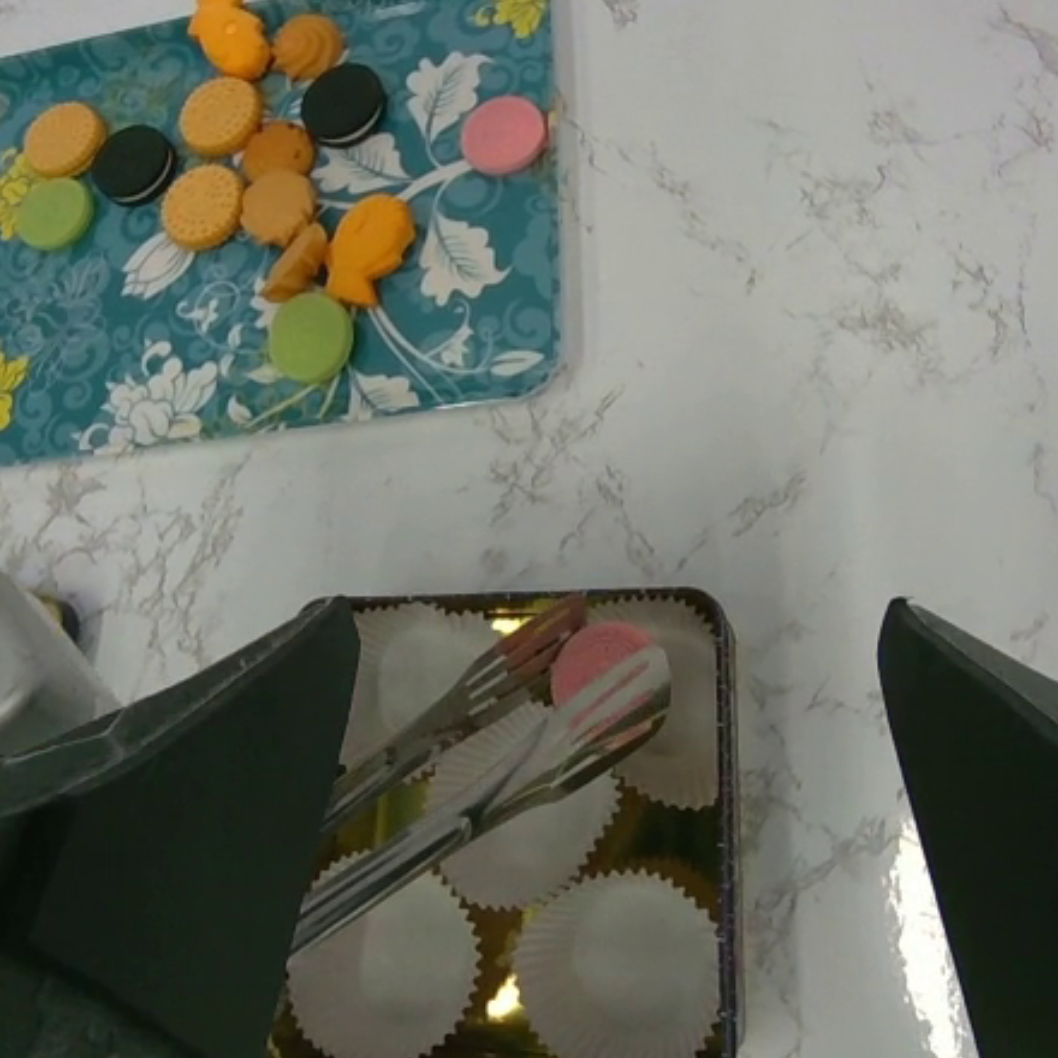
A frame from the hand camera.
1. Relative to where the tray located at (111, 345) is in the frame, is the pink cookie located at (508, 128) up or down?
up
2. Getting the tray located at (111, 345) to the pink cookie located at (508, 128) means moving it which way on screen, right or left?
right
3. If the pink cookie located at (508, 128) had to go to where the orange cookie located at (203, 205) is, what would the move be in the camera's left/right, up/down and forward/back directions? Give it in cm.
left by 16, down by 3, forward by 2
